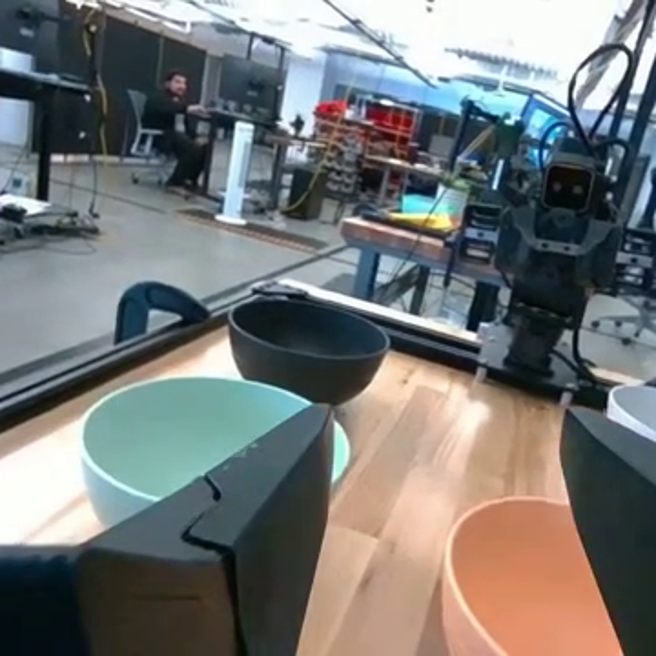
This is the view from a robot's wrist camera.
sideways move to the mint green bowl at 168,427:
Left: 166 millimetres
the black bowl at 301,356 fingertip range:
387 millimetres
claw tip to the peach bowl at 523,609 distance:
269 millimetres
axial distance tip to the mint green bowl at 168,427:
245 millimetres
